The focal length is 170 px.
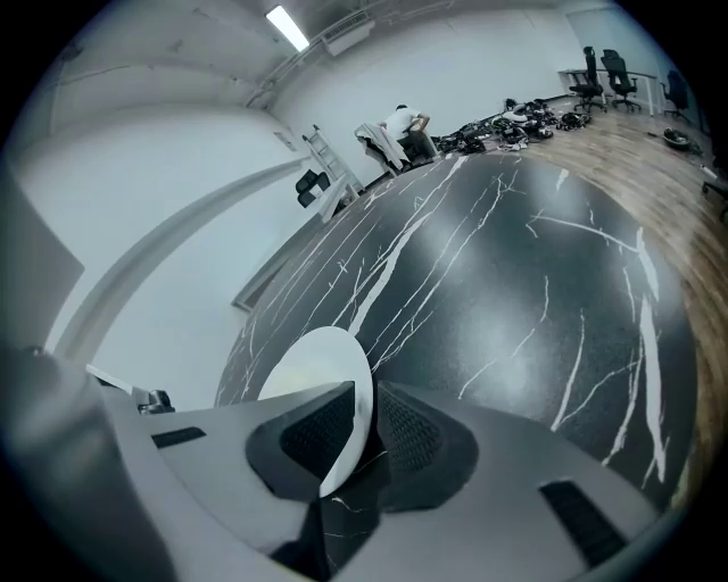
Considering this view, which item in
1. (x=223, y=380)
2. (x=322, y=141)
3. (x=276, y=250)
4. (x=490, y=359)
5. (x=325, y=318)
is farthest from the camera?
(x=322, y=141)

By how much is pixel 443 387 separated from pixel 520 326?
0.186ft

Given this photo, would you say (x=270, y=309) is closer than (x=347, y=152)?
Yes

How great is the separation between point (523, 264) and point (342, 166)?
4201 millimetres

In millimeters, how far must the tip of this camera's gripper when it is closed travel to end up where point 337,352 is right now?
39

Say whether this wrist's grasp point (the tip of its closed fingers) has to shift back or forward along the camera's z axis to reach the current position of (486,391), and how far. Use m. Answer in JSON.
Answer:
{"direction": "back", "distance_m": 0.035}

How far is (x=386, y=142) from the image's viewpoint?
5.757 feet

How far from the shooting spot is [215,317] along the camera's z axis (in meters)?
0.95

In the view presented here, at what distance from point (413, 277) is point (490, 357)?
0.306 feet

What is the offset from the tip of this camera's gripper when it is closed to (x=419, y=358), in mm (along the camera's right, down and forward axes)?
(43, -11, 1)

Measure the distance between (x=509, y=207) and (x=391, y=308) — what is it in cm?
15.1

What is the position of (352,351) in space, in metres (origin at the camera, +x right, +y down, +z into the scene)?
(-0.010, 0.046, 0.137)

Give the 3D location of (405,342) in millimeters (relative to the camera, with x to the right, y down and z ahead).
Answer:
(30, 34, 121)

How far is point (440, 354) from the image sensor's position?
0.328 ft

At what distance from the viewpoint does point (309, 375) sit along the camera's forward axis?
0.15 metres

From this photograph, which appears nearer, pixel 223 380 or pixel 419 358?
pixel 419 358

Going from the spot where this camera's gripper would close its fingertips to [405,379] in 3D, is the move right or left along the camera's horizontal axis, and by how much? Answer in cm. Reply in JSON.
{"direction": "right", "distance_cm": 3.4}

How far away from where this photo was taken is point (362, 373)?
0.13m

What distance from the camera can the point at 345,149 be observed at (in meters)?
2.96

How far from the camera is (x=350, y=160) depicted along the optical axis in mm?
3131

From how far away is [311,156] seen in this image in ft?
9.75

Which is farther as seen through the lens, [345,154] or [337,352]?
[345,154]

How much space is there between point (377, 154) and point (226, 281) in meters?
2.54

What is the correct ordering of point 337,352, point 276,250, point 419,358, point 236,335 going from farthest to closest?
point 236,335 > point 276,250 > point 337,352 > point 419,358

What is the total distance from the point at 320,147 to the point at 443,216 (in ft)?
13.79

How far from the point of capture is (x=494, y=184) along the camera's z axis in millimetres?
154

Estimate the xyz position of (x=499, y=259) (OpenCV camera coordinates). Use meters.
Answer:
(0.101, -0.027, 0.108)
